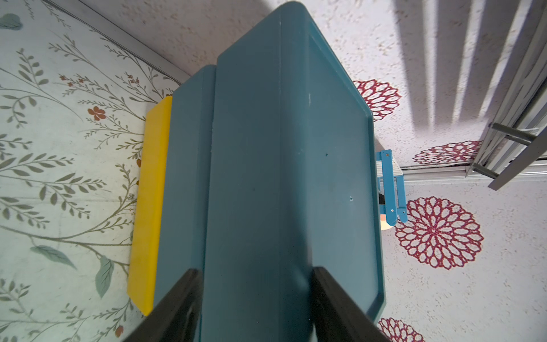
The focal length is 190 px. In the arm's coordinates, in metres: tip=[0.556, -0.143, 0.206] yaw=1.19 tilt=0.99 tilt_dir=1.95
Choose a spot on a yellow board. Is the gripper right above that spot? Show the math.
Yellow board: pixel (143, 264)
Going straight down, the gripper lands at: (260, 277)
Gap right in the picture ≈ -0.007 m
Gap up in the picture ≈ -0.021 m, after correcting for the viewing angle (in raw pixels, the point is above the landing spot)
Picture right, in the arm's axes = (cos(yaw), sin(yaw)) = (cos(1.19), sin(1.19)) = (0.372, 0.928)
Picture up, in the arm's axes = (-sin(yaw), cos(yaw)) = (-0.928, 0.372)
Move = gap right × picture right + gap up × picture up = -0.007 × (0.372, 0.928) + (-0.021) × (-0.928, 0.372) = (0.017, -0.014) m
Goal = tip + move = (0.556, -0.143) + (0.017, -0.014) = (0.573, -0.157) m
Distance to move = √(0.017² + (-0.014)²) = 0.022 m
Lined up (within 0.02 m)? 0.022 ≥ 0.02, so no
